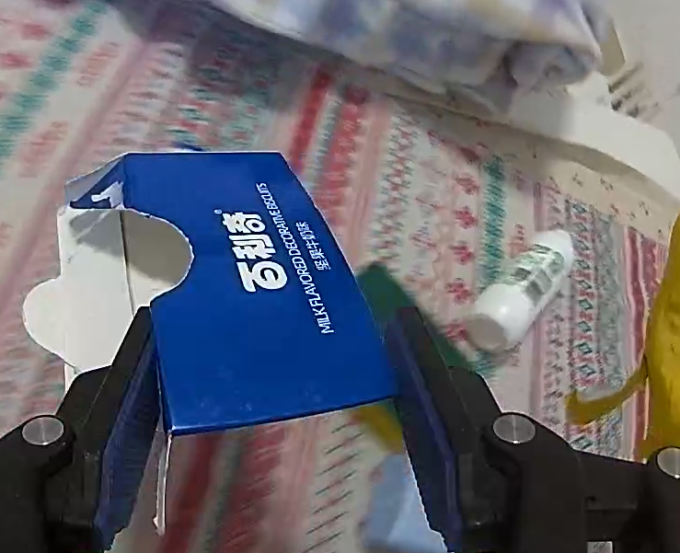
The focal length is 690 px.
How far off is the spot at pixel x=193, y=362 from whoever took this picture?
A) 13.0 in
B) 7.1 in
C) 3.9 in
C)
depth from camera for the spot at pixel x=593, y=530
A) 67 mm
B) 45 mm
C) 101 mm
A)
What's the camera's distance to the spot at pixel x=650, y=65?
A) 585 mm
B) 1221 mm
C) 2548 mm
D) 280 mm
B)
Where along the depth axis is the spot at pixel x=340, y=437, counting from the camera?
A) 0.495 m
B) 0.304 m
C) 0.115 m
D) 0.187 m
B)
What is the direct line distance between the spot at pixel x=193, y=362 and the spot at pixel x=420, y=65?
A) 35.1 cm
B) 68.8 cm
A)
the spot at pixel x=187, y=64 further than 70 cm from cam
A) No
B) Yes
A)
